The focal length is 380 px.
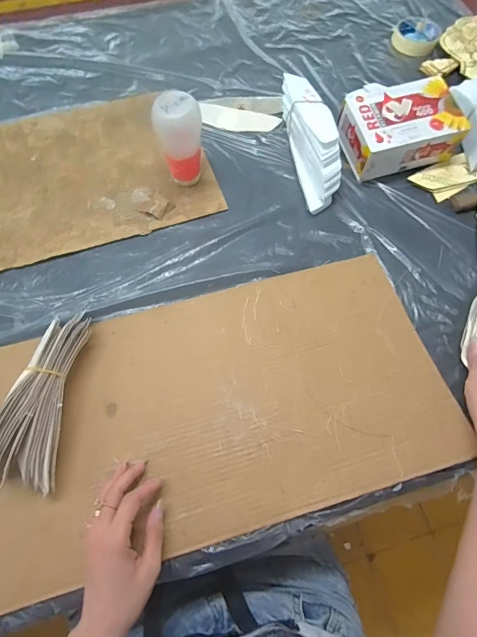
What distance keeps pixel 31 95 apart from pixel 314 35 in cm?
55.1

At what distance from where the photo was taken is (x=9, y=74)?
2.206 feet

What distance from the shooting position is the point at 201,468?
42.9 centimetres

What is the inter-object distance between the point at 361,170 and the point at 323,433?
401mm

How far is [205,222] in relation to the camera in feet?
1.856

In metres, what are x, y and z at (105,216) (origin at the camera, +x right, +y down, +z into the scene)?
(-0.200, -0.153, 0.560)

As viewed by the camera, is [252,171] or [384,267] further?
[252,171]

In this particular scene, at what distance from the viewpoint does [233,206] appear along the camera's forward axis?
1.897 feet

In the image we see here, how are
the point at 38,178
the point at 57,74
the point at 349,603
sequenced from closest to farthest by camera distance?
the point at 349,603, the point at 38,178, the point at 57,74

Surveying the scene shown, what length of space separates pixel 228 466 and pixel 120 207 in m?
0.399

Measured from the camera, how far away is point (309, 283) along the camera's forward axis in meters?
0.531

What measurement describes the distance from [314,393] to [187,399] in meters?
0.155

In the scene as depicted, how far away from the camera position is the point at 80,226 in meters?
0.551

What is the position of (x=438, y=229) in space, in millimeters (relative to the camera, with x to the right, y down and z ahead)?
(295, -132, 571)

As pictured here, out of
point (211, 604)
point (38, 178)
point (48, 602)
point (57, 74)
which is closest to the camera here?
point (48, 602)

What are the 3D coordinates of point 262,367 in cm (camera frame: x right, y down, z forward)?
(3.0, 6.1, 47.8)

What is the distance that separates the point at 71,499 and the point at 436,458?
0.408m

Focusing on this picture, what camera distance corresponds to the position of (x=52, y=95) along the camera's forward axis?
66.7 cm

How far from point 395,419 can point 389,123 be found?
418 mm

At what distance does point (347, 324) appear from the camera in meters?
0.505

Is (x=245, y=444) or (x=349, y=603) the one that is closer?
(x=245, y=444)

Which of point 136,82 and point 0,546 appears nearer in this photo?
point 0,546

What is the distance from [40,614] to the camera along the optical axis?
370mm
